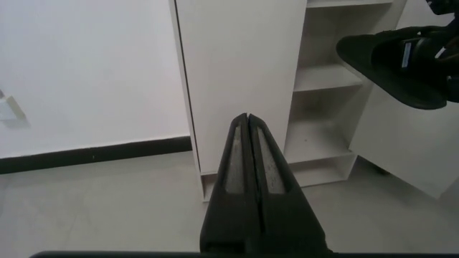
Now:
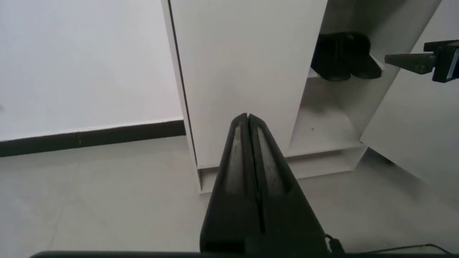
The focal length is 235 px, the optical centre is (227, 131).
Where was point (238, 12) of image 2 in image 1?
[234, 35]
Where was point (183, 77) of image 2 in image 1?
[191, 88]
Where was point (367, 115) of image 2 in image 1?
[352, 125]
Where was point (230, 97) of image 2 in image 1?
[230, 105]
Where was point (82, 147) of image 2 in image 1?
[95, 163]
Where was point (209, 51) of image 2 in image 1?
[212, 66]
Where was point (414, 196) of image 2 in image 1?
[406, 202]
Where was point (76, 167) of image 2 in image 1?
[89, 180]
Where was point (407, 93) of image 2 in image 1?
[381, 101]
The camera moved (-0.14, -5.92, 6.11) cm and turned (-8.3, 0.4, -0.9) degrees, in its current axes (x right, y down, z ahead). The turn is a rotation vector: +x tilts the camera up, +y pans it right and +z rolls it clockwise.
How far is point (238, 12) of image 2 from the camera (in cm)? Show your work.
Same point in image 1: (234, 35)
Lens distortion: small
Corrected for the turn = (234, 35) rotated by (8.3, -0.4, 0.9) degrees = (235, -7)
Shift in y = -7 - 12 = -19 px
Pixels from centre = -7 - 131 = -138 px
Depth = (focal length * move down - pixels from centre * move ahead) / shift = (235 * (-5.92) - (-138) * 6.11) / (-19) = (-1391.2 - (-843.18)) / (-19) = -548.02 / (-19) = 28.8 cm
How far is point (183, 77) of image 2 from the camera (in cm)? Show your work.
Same point in image 1: (191, 88)
Lens distortion: small
Corrected for the turn = (191, 88) rotated by (8.3, -0.4, 0.9) degrees = (189, 51)
Shift in y = 51 - 77 = -26 px
Pixels from centre = 51 - 131 = -80 px
Depth = (focal length * move down - pixels from centre * move ahead) / shift = (235 * (-5.92) - (-80) * 6.11) / (-26) = (-1391.2 - (-488.8)) / (-26) = -902.4 / (-26) = 34.7 cm
